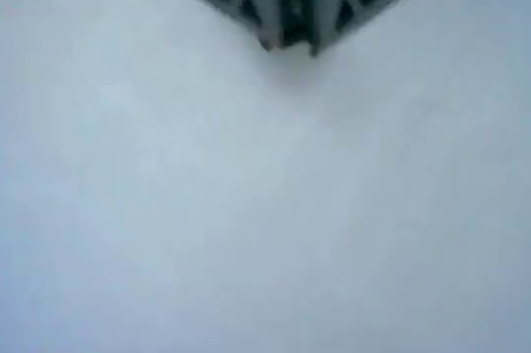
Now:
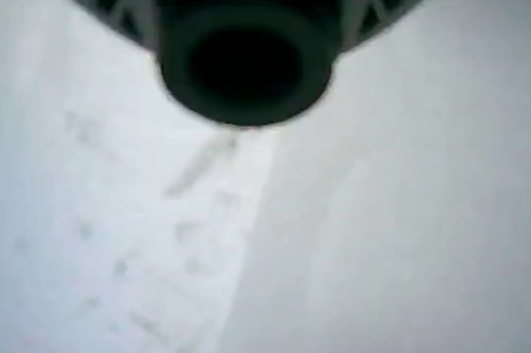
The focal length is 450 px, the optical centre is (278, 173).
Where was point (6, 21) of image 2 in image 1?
[201, 266]
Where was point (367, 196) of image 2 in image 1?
out of view
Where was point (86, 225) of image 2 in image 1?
out of view
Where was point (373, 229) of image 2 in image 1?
out of view
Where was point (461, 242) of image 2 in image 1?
out of view
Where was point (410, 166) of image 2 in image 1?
out of view
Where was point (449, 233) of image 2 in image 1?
out of view
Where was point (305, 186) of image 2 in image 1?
out of view
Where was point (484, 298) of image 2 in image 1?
out of view
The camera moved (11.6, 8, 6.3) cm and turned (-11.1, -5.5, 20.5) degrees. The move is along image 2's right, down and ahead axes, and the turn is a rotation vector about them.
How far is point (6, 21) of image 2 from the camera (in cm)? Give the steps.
In image 1: (201, 266)
Lens distortion: small
With the camera's turn undone = (201, 266) rotated by (11.1, 5.5, -20.5) degrees = (266, 192)
Parallax in x = 266 - 6 = 260 px
Pixels from centre = 266 - 278 = -12 px
Depth = (focal length · move right - pixels from centre · move ahead) / parallax = (450 · 11.6 - (-12) · 6.3) / 260 = (5220 - (-75.6)) / 260 = 5295.6 / 260 = 20.4 cm
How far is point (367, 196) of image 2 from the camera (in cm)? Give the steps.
In image 1: out of view, so can't triangulate
Estimated depth ≈ 23.1 cm
